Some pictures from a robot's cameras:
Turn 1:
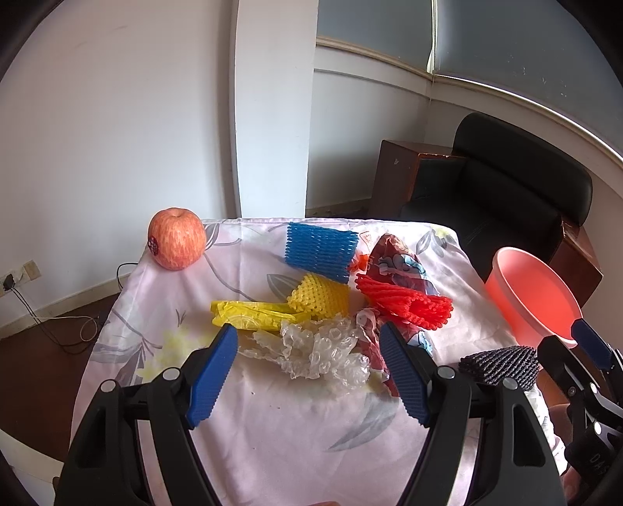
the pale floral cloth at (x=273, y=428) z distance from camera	0.156 meters
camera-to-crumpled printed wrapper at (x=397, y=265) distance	0.225 meters
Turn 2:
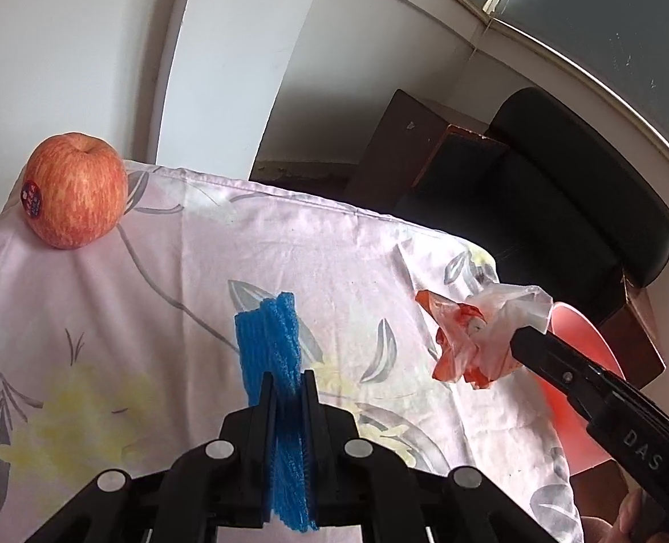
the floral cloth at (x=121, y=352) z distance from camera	0.171 meters
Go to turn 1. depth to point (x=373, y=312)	0.192 meters
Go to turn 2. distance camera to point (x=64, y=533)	0.038 meters
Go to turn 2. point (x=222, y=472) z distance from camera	0.068 meters
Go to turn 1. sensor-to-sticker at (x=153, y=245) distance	0.253 meters
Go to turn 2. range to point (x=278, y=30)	0.626 meters
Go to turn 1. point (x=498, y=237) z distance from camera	0.659 meters
